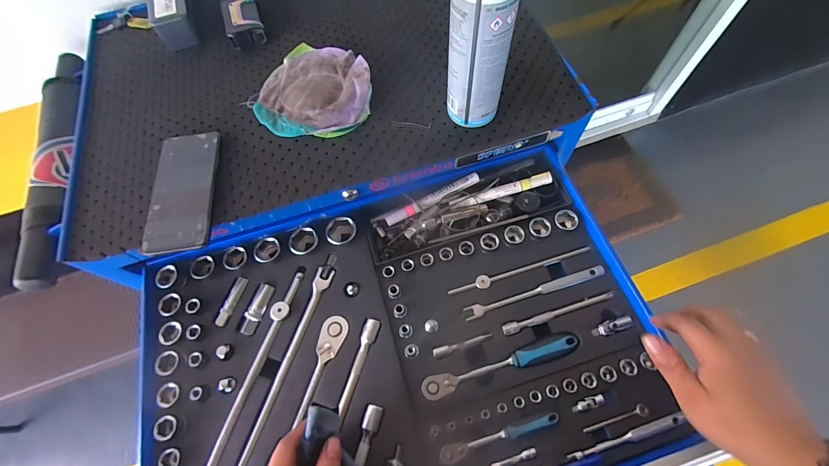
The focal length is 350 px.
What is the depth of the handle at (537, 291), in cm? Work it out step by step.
Edges: (463, 315), (604, 270)
Physical span across the line of sight: about 18.5 cm
Apparent span = sqrt((604 - 463)^2 + (315 - 270)^2) = 148 px
Distance = focal length * physical span / apparent span = 350 * 18.5 / 148 = 43.8 cm
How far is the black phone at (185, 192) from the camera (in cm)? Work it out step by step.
Edges: (187, 135), (173, 251)
Physical span across the line of sight: about 14.3 cm
Apparent span = sqrt((187 - 173)^2 + (251 - 135)^2) = 117 px
Distance = focal length * physical span / apparent span = 350 * 14.3 / 117 = 42.8 cm
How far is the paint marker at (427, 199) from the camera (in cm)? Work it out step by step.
Edges: (385, 222), (479, 176)
Physical span across the line of sight: about 14.5 cm
Apparent span = sqrt((479 - 385)^2 + (222 - 176)^2) = 105 px
Distance = focal length * physical span / apparent span = 350 * 14.5 / 105 = 48.3 cm
